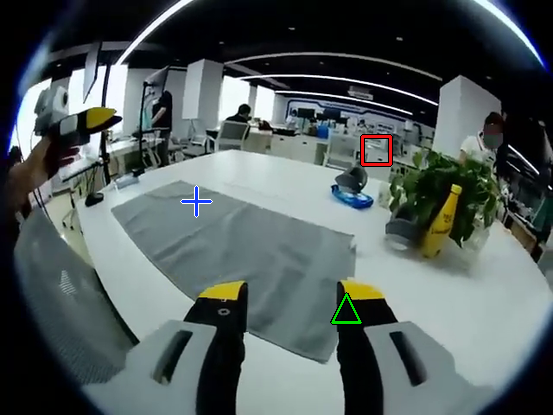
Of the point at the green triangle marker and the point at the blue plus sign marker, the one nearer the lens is the point at the green triangle marker.
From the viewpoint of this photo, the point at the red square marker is 270 cm away.
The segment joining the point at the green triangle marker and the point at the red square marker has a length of 313 cm.
